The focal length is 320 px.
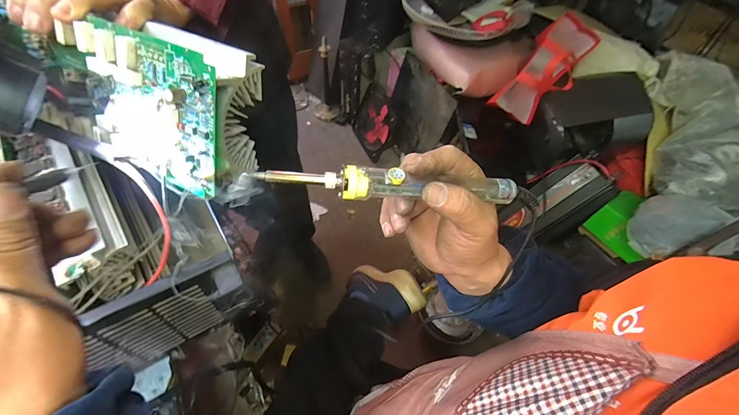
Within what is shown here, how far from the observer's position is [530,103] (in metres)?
1.118

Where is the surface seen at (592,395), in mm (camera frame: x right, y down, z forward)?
(137, 115, 199)

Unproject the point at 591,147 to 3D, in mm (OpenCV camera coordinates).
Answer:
(822, -224, 1203)

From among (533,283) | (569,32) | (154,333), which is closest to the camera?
(533,283)

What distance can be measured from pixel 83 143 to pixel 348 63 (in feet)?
4.617

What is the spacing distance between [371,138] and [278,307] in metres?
0.930

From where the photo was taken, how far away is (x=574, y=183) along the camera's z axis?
116.8cm

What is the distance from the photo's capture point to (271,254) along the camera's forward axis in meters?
1.283

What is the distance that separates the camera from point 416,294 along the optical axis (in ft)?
2.065

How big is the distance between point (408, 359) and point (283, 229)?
67.3 cm

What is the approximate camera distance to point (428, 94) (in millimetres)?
1441

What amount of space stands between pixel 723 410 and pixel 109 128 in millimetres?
456

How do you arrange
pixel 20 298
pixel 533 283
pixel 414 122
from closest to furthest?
pixel 20 298 < pixel 533 283 < pixel 414 122

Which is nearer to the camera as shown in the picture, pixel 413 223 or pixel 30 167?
pixel 413 223

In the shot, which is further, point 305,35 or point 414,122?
point 305,35

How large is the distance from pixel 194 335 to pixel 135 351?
2.22 inches

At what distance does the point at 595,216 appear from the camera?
3.928 ft

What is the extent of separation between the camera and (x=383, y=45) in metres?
1.490

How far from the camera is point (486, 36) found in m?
1.211

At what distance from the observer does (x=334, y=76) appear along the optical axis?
1.727m

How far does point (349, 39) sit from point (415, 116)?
462 millimetres

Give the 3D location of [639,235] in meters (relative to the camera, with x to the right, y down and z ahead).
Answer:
(0.870, 0.090, 1.045)
